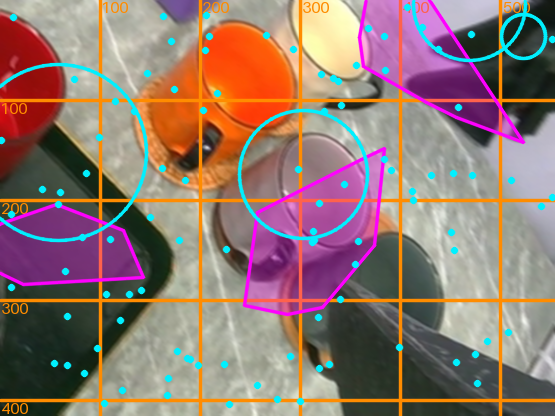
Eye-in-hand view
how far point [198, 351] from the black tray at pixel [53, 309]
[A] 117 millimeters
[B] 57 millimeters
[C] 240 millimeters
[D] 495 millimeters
[A]
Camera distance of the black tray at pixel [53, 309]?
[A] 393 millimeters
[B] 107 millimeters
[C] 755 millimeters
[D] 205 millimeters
[A]
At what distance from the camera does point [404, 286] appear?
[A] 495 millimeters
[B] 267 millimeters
[A]
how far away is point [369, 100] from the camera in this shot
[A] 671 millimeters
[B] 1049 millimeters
[A]
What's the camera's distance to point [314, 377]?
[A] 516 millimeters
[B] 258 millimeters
[A]
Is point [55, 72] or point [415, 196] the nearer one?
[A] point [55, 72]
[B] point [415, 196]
[A]
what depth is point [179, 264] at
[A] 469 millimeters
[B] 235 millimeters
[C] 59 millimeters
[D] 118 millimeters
[A]
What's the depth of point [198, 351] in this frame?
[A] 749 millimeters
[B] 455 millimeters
[B]
